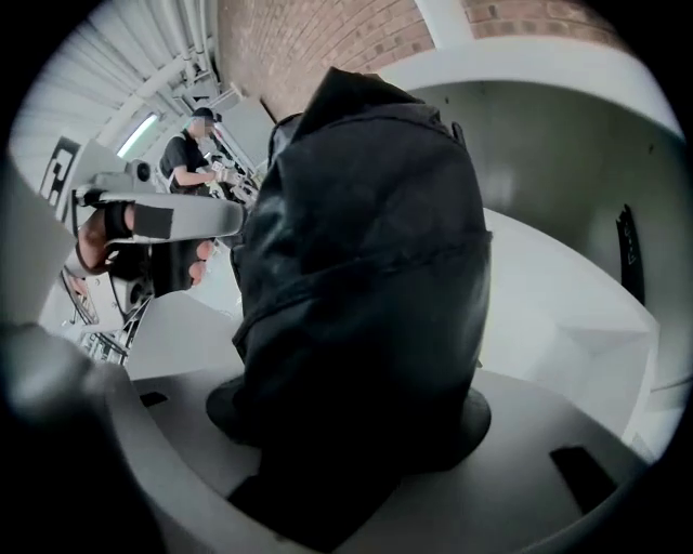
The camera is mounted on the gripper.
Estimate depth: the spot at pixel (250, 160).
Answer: From where the picture was taken, the spot at pixel (250, 160) is about 1.47m away.
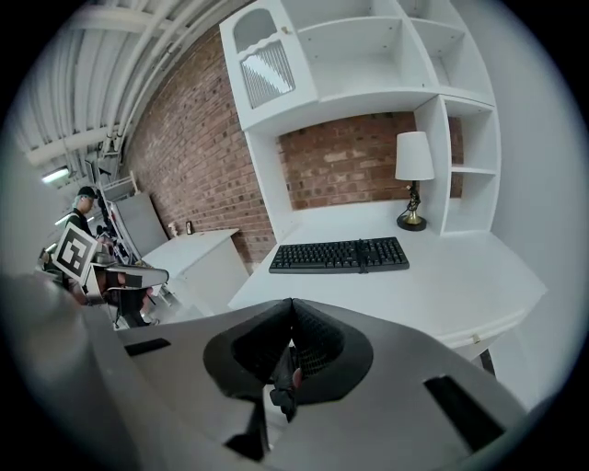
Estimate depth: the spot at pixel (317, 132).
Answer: From where the picture was taken, the spot at pixel (317, 132) is about 0.63m away.
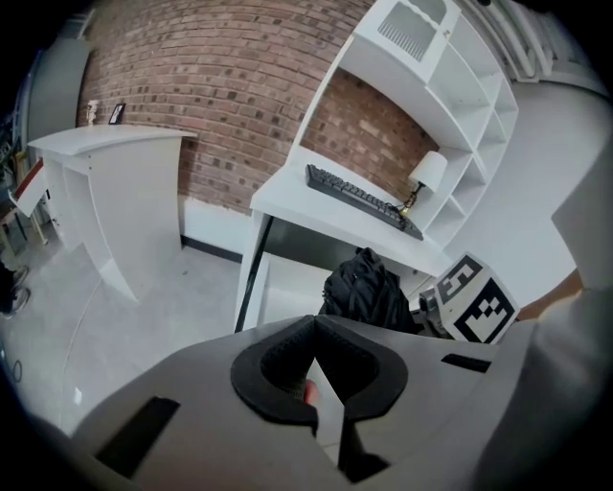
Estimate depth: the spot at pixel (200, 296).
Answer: From where the picture was taken, the spot at pixel (200, 296) is about 0.67m away.
